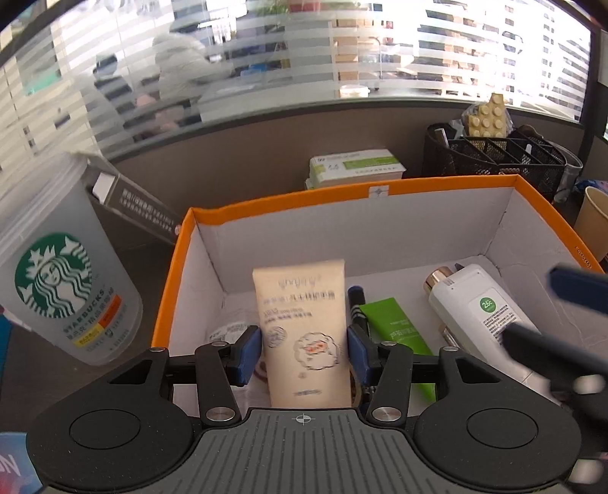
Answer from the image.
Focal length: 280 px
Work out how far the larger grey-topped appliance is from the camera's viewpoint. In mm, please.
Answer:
I can't spot any larger grey-topped appliance.
Point (245,277) to point (479,258), how far in mm?
Answer:
Approximately 242 mm.
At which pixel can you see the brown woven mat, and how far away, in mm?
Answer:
I can't find the brown woven mat in this picture.
Locate a cream tube with one point.
Answer:
(306,334)
Give the depth of the orange-rimmed box @ (289,201) relative to the camera. In mm, please.
Answer:
Approximately 198 mm.
Tell me the distance between the camera and point (315,366). In mm, please.
Answer:
Approximately 136 mm.
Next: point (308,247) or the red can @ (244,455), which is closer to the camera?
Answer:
The camera can't see the red can from here.
